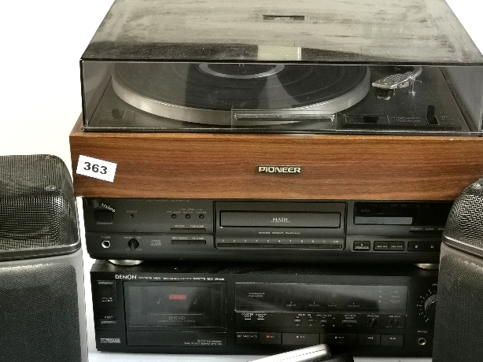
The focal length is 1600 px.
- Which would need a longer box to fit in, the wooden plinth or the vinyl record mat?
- The wooden plinth
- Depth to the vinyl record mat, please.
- 5.6 feet
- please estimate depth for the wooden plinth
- 5.5 feet
